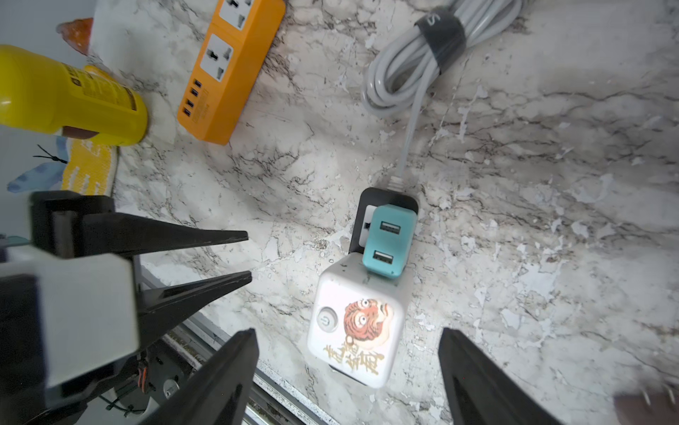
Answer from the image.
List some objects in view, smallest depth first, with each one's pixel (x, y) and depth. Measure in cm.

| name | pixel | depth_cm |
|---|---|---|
| teal USB charger | [388, 243] | 15.0 |
| coiled gray cable | [399, 77] | 21.0 |
| orange power strip | [240, 35] | 23.0 |

